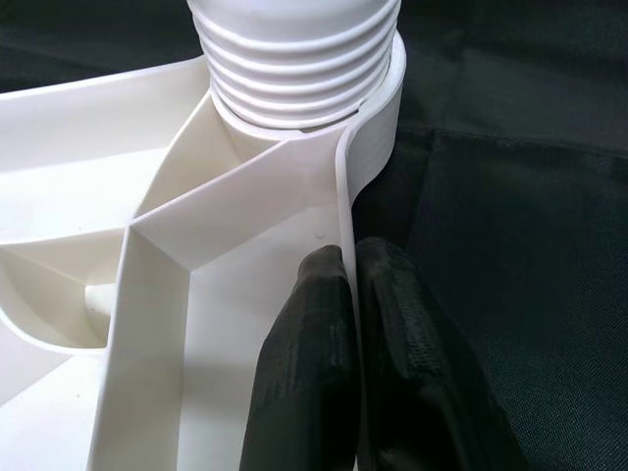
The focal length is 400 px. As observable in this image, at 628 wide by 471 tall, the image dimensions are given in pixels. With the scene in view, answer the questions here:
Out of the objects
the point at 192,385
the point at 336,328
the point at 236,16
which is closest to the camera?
the point at 336,328

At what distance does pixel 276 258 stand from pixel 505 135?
0.309ft

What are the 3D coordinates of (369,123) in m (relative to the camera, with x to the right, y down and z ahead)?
(0.015, -0.032, 0.113)

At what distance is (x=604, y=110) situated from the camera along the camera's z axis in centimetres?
14.3

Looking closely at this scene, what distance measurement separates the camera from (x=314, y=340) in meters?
0.061

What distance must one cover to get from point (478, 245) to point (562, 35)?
102mm

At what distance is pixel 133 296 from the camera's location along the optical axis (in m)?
0.110

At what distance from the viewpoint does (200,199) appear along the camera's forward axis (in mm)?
124

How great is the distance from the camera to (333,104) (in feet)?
0.346

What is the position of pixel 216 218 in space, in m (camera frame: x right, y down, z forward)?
(-0.033, -0.005, 0.129)

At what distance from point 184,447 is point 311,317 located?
9.0 centimetres

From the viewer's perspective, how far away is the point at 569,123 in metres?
0.143

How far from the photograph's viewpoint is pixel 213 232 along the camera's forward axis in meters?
0.131

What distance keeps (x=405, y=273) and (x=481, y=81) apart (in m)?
0.121

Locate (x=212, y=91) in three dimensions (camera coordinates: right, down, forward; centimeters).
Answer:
(-3.5, -4.8, 13.4)

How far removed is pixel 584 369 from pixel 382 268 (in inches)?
2.91

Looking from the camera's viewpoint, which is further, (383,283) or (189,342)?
(189,342)

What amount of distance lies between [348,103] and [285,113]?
18 mm

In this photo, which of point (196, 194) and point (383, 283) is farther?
point (196, 194)

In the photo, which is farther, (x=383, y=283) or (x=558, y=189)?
(x=558, y=189)

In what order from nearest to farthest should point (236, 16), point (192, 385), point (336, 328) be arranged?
point (336, 328) < point (236, 16) < point (192, 385)

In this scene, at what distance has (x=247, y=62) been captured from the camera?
10.1 cm

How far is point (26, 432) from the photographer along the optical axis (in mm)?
137
